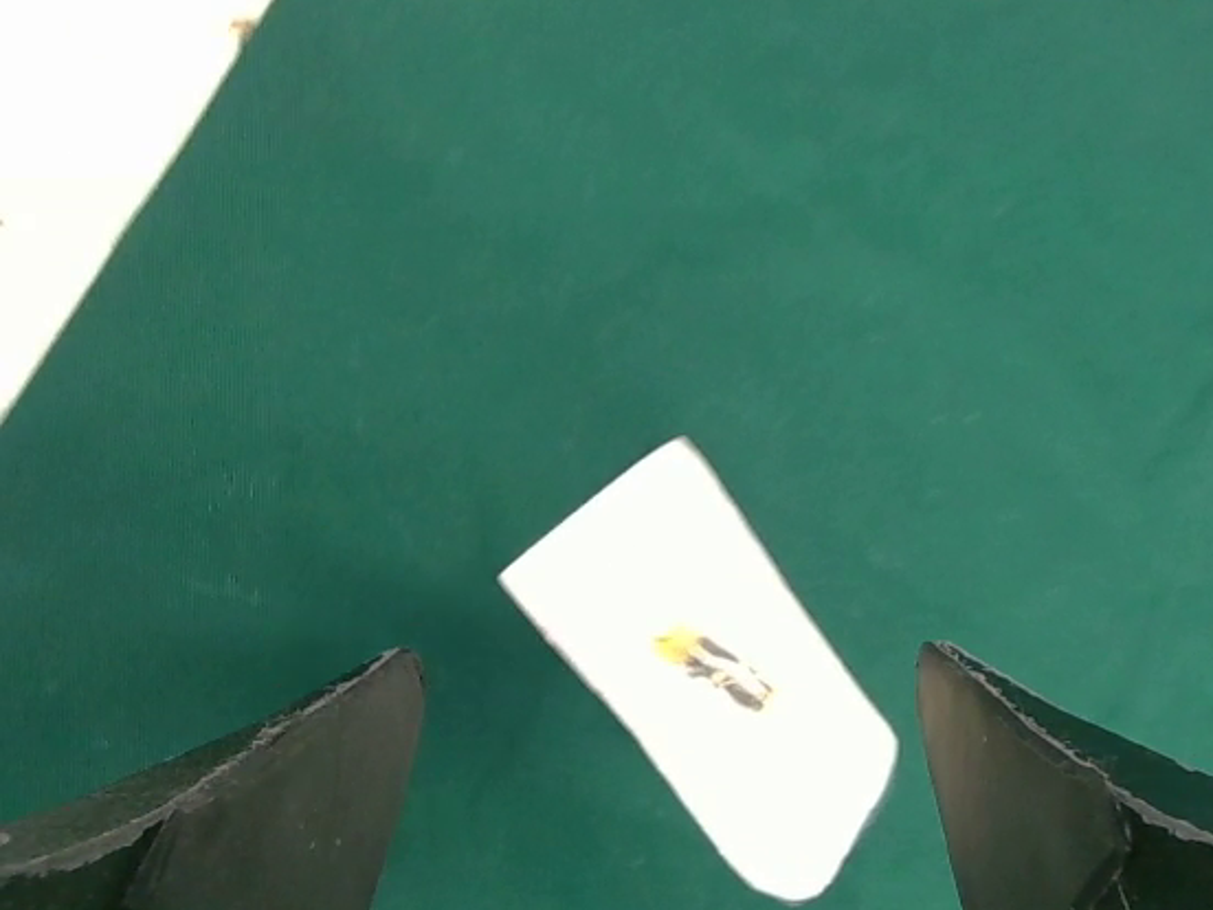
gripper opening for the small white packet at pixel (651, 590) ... 5 cm
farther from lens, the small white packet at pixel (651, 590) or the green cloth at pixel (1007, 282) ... the green cloth
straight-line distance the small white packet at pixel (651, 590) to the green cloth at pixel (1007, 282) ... 14 cm
